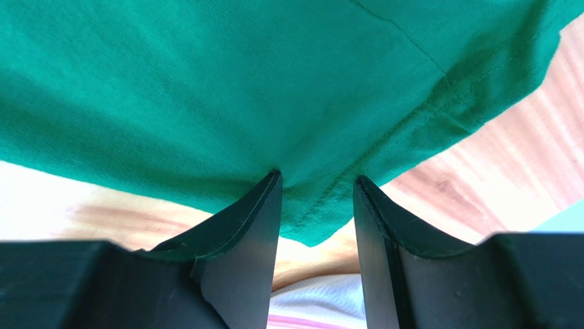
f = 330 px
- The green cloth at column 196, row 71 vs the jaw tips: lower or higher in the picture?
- The green cloth at column 196, row 71 is higher in the picture.
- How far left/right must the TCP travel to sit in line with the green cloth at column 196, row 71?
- It comes to 0.04 meters to the left.
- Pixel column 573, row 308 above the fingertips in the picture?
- No.
